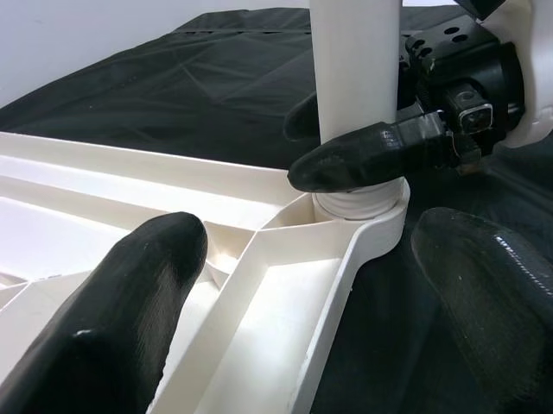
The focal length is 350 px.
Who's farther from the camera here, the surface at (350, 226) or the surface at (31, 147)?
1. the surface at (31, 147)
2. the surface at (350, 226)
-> 1. the surface at (31, 147)
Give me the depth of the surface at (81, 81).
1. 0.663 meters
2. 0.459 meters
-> 2. 0.459 meters
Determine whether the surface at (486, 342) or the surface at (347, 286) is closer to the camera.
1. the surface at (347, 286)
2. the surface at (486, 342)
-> 2. the surface at (486, 342)
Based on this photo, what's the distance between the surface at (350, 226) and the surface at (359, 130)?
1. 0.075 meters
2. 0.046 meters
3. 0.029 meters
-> 2. 0.046 meters
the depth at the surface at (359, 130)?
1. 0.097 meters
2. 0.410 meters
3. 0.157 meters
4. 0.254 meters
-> 3. 0.157 meters
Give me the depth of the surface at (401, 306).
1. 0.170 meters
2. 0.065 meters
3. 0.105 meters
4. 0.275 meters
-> 1. 0.170 meters
